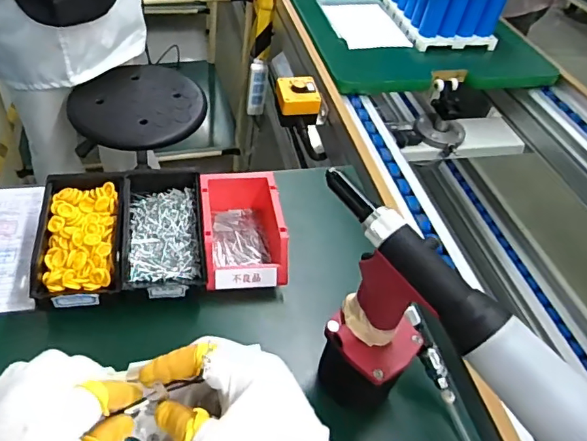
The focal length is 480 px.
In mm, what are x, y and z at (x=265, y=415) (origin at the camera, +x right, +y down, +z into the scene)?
(-21, 125, 338)

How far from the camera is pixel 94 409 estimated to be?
0.327 m

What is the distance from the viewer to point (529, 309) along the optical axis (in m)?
1.156

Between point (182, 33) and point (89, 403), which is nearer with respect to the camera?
point (89, 403)

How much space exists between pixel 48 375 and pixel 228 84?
1831mm

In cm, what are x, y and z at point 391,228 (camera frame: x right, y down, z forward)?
(8.0, 0.3, 42.8)

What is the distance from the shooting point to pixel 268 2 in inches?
47.80

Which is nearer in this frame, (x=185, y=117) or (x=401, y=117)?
(x=185, y=117)

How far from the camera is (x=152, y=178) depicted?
26.35 inches

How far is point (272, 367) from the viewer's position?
371 mm

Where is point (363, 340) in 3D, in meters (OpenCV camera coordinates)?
(0.065, 0.116, 0.517)

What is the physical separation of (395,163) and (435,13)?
0.389 metres

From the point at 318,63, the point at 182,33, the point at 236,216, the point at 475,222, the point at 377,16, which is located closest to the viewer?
the point at 236,216

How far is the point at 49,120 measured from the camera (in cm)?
110.9

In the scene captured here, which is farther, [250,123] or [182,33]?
[182,33]

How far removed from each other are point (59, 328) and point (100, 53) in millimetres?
697

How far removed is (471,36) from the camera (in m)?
1.055

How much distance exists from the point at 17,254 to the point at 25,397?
1.264ft

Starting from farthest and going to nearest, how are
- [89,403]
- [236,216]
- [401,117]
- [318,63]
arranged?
[401,117] → [318,63] → [236,216] → [89,403]

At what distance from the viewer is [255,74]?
1.360 meters

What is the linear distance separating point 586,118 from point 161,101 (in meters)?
0.870

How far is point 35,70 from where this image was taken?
96.6 cm

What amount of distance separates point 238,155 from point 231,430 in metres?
1.418
